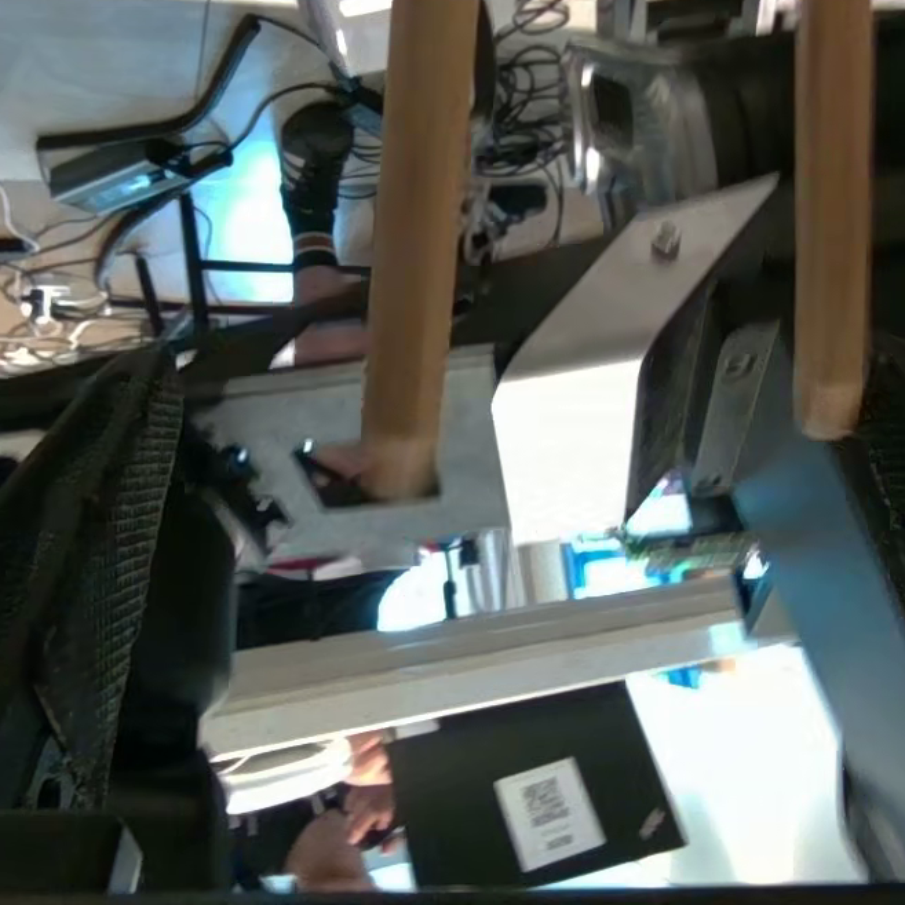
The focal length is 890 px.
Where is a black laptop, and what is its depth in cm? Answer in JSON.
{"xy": [533, 794], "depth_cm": 100.1}
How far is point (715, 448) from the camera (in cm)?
36.5
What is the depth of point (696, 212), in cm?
31.1
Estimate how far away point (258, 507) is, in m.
0.373
